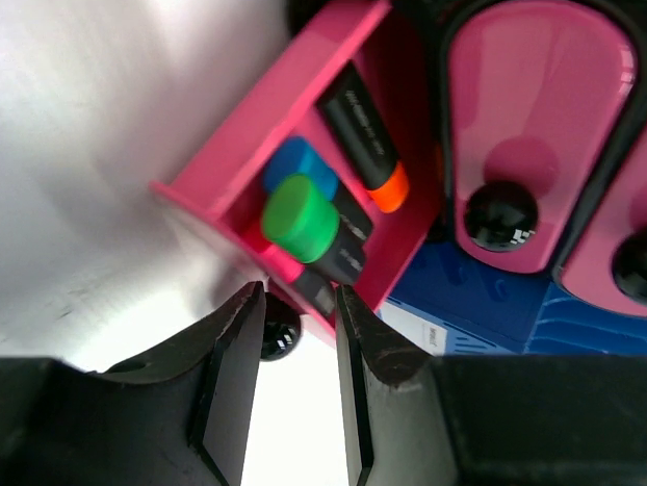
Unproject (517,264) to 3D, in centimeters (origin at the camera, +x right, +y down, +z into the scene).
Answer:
(11.0, 1.2, 23.4)

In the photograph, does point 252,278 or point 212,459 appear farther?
point 252,278

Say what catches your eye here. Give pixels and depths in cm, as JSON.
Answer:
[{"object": "black knob", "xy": [282, 334], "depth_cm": 18.0}, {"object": "green-capped marker", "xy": [301, 216], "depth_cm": 14.3}]

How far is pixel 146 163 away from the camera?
13.1cm

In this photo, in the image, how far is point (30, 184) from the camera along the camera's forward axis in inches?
4.08

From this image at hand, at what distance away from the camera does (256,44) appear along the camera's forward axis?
15.4 cm

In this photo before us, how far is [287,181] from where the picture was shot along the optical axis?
15.0cm

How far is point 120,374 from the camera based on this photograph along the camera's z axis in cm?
6.6

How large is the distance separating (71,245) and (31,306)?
0.067ft

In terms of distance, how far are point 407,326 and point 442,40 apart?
0.21 meters

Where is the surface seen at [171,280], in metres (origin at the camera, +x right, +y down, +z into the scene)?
(-0.059, 0.015, 0.157)

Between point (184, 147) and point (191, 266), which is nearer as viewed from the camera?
point (184, 147)

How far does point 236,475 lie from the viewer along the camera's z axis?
9.7 cm

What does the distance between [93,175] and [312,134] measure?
0.297ft

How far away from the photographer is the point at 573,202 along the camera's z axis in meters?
0.16

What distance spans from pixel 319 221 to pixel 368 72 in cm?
7.9

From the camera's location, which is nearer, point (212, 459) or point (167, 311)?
point (212, 459)

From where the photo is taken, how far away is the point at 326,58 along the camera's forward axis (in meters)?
0.13
